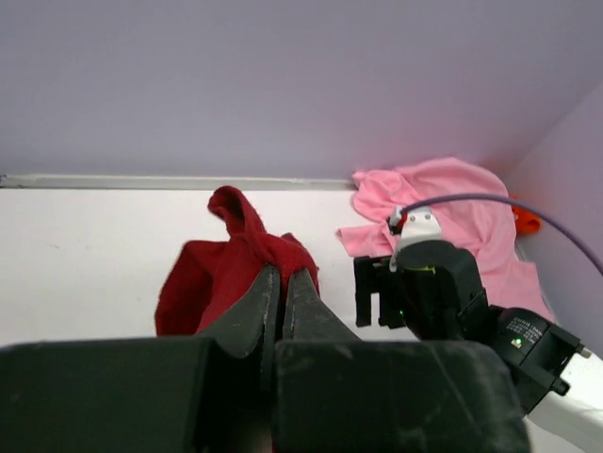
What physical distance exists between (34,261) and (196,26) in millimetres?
481

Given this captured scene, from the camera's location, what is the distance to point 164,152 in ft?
2.432

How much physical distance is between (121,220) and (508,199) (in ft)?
2.811

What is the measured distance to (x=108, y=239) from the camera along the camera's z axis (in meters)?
0.685

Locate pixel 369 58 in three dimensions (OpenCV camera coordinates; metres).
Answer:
(0.111, -0.293, 0.621)

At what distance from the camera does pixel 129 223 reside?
712 mm

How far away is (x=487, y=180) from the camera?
2.861ft

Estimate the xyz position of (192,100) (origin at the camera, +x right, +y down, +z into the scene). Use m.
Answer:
(-0.196, -0.231, 0.645)

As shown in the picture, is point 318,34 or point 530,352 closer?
point 530,352

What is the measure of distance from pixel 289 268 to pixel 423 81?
0.655 meters

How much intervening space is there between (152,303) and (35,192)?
33.8cm

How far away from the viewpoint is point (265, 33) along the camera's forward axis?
22.08 inches

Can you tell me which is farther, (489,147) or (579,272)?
(489,147)

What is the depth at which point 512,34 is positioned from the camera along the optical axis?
0.616 metres

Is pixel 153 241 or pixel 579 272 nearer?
pixel 153 241

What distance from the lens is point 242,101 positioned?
66.1 cm

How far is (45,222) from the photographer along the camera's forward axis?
0.679 meters
